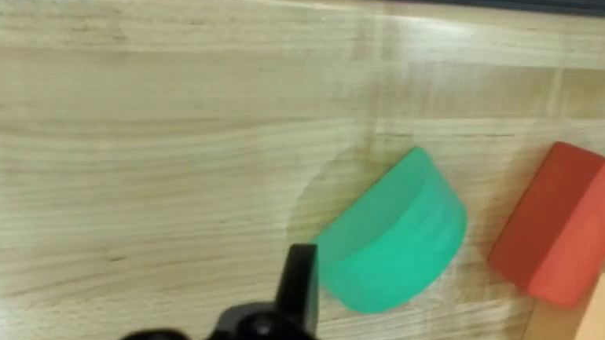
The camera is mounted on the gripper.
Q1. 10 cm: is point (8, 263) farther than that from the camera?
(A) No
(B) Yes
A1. B

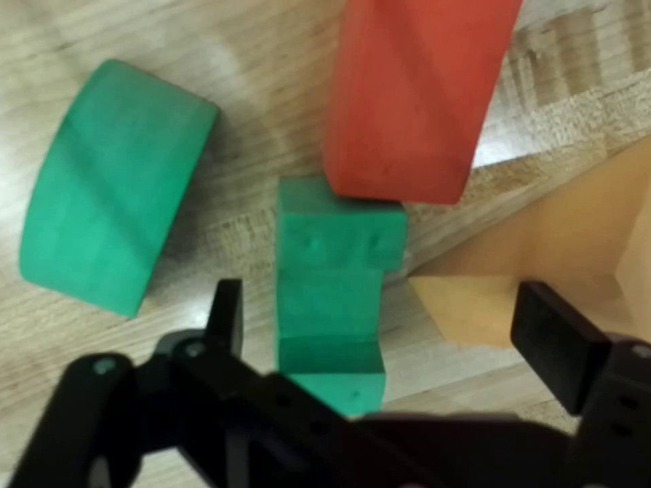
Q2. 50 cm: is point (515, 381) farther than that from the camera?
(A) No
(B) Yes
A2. A

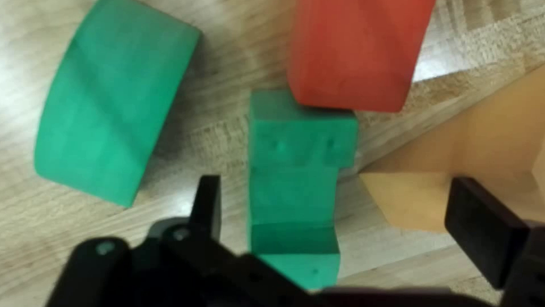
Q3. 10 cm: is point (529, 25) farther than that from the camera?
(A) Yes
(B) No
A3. A

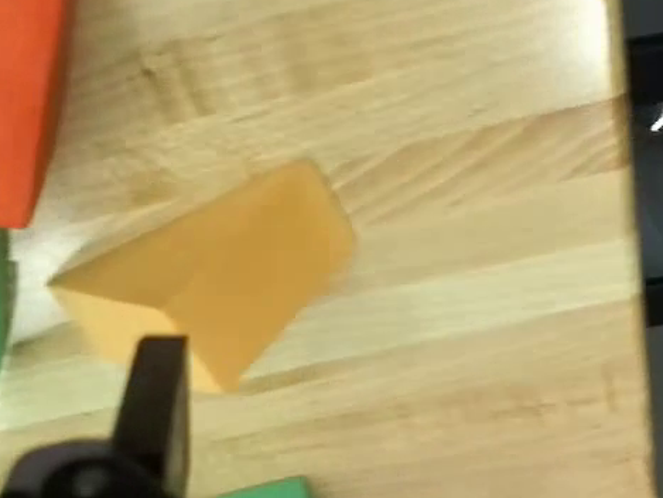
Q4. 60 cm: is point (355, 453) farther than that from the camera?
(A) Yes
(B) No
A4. B

